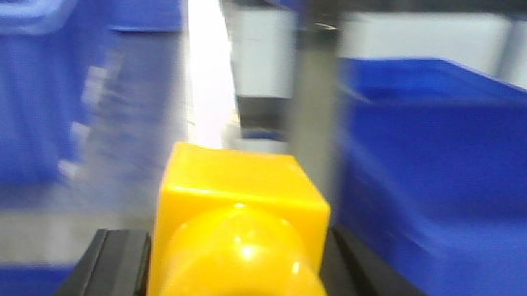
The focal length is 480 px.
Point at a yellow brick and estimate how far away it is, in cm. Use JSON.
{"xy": [239, 257], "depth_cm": 7.9}
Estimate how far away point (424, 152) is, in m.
0.813
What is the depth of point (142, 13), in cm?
74.3
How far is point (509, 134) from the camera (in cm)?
77.0
